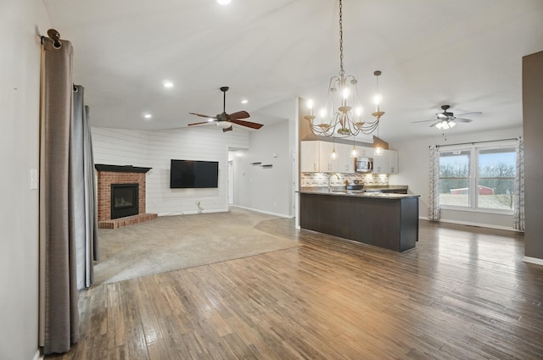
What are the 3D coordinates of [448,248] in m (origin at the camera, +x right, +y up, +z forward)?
(3.20, -1.24, 4.50)

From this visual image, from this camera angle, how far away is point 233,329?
2.08 metres

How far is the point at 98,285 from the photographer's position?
2898 mm

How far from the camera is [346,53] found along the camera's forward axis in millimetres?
3791

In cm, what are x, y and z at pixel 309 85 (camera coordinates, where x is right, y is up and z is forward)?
(76, 192, 500)

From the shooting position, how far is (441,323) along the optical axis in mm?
2146

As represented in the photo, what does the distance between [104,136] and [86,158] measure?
189 inches

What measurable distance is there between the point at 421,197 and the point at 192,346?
27.5 ft

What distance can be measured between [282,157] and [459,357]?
6.78 metres

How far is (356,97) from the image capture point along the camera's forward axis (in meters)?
5.65

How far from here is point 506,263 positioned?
147 inches

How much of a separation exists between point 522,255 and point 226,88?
18.9 feet

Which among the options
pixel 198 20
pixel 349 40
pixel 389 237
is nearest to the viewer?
pixel 198 20

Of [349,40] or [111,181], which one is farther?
[111,181]

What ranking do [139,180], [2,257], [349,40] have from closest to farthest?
1. [2,257]
2. [349,40]
3. [139,180]

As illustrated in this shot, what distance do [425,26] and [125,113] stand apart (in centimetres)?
575

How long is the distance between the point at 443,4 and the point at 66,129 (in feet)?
12.7

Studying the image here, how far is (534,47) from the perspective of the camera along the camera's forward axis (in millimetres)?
3529

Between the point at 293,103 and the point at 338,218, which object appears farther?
the point at 293,103

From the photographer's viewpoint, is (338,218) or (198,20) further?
(338,218)

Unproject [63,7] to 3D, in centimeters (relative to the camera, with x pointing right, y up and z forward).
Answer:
(-178, 148, 212)

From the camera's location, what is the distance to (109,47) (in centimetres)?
283

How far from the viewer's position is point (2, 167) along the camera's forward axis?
1227mm
